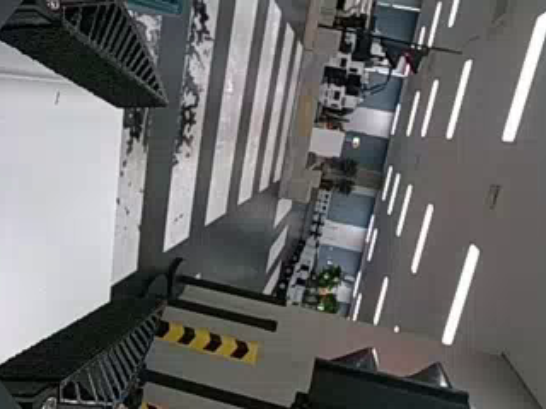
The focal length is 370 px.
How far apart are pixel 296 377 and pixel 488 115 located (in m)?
3.854

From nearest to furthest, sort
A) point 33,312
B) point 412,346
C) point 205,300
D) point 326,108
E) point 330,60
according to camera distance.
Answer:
1. point 33,312
2. point 412,346
3. point 205,300
4. point 330,60
5. point 326,108

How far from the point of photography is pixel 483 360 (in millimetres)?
2761

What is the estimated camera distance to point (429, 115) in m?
7.973

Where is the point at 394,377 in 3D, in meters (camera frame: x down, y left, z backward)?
(0.800, -0.563, -1.666)

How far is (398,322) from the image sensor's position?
21.926 feet

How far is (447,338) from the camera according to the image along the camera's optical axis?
411.5 cm

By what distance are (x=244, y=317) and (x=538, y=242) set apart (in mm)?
2302

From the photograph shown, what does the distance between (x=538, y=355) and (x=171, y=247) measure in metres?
2.705

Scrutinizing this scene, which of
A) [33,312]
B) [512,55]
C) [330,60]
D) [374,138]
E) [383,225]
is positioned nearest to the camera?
[33,312]

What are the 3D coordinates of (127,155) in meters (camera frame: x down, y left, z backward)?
(-0.255, 0.757, -1.985)

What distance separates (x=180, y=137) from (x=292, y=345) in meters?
1.636

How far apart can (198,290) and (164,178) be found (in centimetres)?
122.1

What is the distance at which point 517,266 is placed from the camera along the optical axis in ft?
9.679

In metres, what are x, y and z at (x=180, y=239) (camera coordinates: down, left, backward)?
(0.268, 0.705, -2.891)

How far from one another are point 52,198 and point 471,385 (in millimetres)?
2820

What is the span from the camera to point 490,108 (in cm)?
434.2

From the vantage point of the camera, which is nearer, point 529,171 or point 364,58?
point 529,171

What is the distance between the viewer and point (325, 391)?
1.675 meters

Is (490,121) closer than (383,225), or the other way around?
(490,121)

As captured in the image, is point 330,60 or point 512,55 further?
point 330,60

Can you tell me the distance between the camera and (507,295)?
3.018m

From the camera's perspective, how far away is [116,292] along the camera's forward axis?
2.191 meters
